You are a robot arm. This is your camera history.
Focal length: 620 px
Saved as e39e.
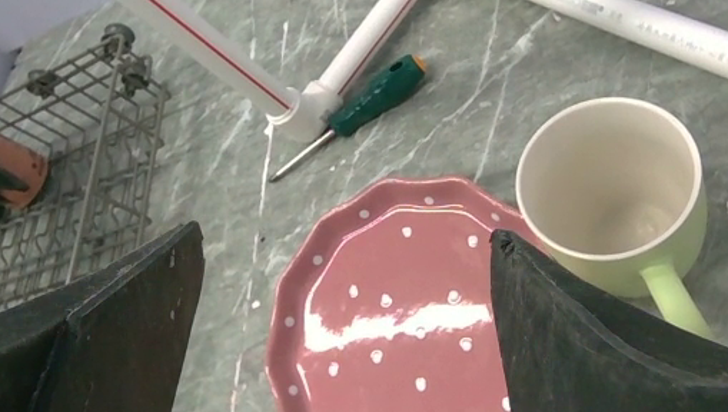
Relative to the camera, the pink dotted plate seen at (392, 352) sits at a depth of 38.0 cm.
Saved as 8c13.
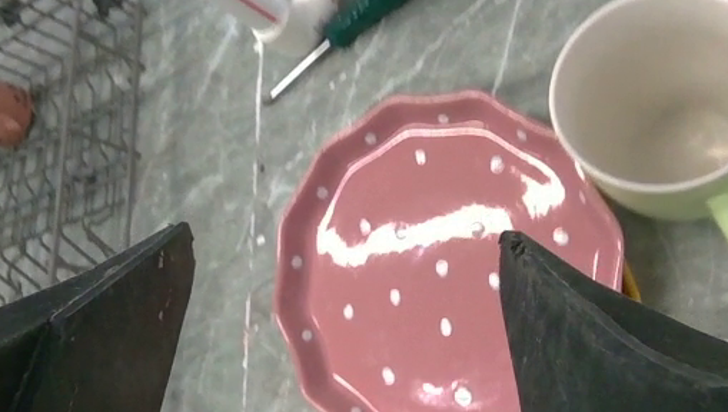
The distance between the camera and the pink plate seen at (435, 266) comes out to 33.5 cm.
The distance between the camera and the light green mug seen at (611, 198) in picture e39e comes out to 36.4 cm.
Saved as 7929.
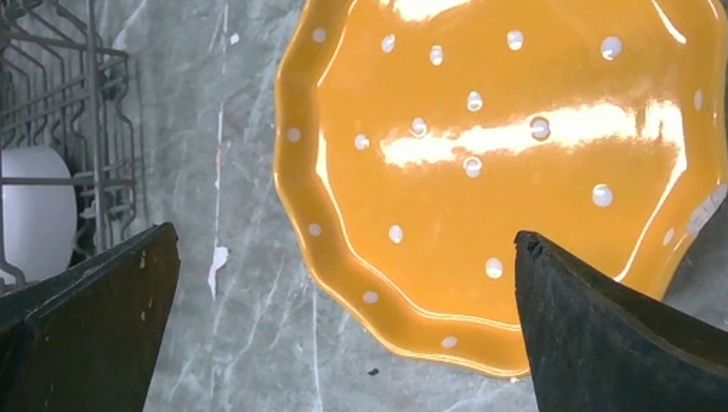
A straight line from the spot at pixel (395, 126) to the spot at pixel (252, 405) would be 18.1 cm long.
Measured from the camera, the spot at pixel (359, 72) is 28.5 cm away.
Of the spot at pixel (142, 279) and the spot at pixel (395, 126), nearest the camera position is the spot at pixel (142, 279).
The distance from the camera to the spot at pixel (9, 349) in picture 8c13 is 7.7 cm.
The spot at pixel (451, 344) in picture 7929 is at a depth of 25.0 cm.
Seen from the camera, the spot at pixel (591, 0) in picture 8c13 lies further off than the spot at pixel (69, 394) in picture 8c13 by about 26.3 cm.
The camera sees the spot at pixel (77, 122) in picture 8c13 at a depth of 60.6 cm.
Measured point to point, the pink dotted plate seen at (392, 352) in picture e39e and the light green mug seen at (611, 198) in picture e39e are 15.9 cm apart.
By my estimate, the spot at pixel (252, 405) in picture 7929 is 35.2 cm from the camera.
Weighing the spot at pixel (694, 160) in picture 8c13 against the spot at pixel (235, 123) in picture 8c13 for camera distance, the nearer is the spot at pixel (694, 160) in picture 8c13.
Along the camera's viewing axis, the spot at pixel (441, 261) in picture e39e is 38.1 cm out.
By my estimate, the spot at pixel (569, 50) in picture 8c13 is 24.7 cm from the camera.
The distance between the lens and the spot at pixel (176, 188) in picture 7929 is 38.9 cm.
